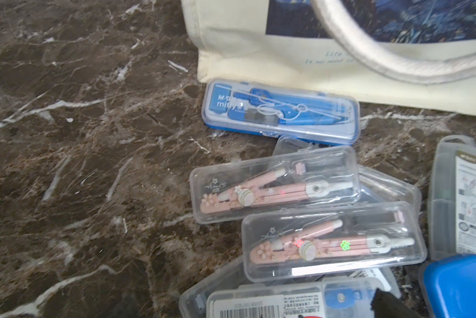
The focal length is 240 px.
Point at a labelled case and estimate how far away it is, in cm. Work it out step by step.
Location: (237, 189)
Opposite edges: (191, 196), (357, 172)
Size in the image = √((357 - 191)² + (196 - 172)²) = 168 px
Physical size ≈ 13.8 cm
Depth = focal length × physical size / size in the image = 240 × 13.8 / 168 = 19.7 cm
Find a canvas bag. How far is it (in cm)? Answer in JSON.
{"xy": [438, 9], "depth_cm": 18.5}
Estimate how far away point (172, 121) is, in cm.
23.8
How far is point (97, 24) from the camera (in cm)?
27.4
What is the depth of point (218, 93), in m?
0.234
